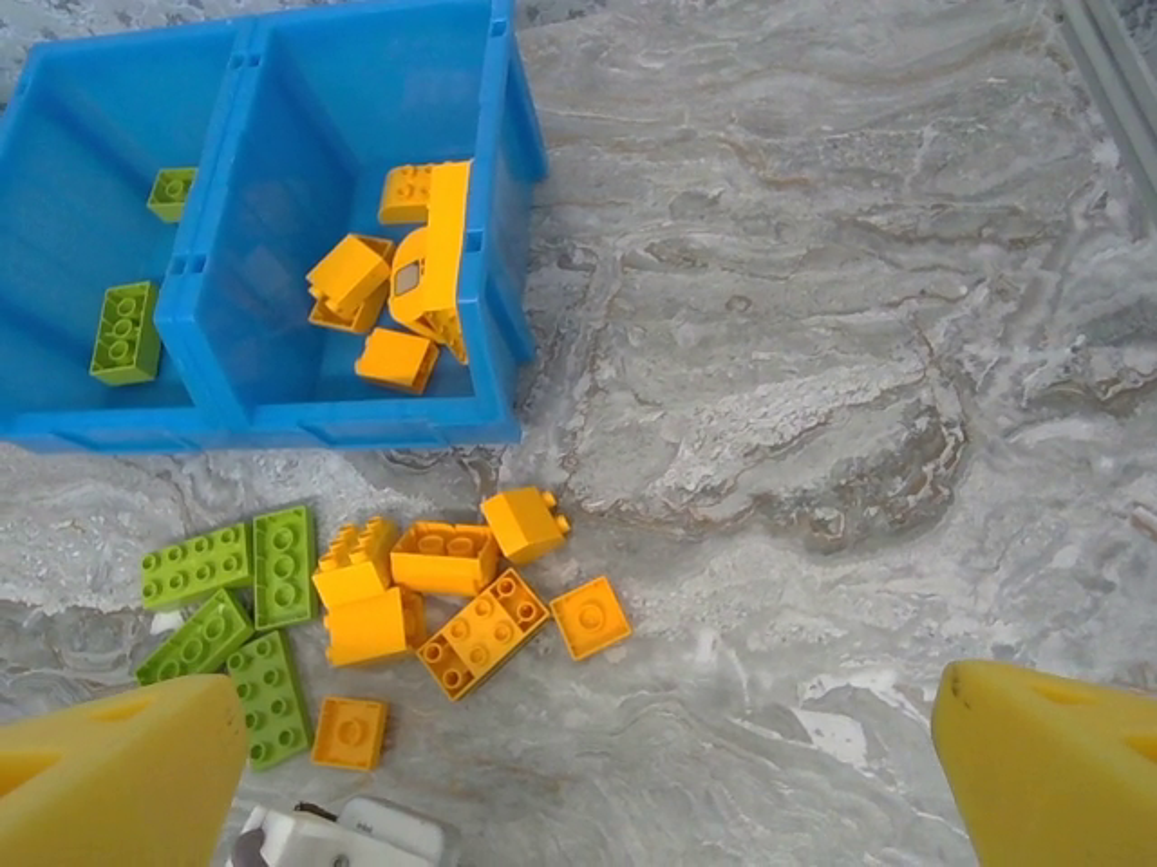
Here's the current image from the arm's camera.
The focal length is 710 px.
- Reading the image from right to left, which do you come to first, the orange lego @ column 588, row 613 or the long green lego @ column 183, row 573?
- The orange lego.
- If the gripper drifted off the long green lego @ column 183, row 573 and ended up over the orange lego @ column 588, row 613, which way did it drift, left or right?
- Right.
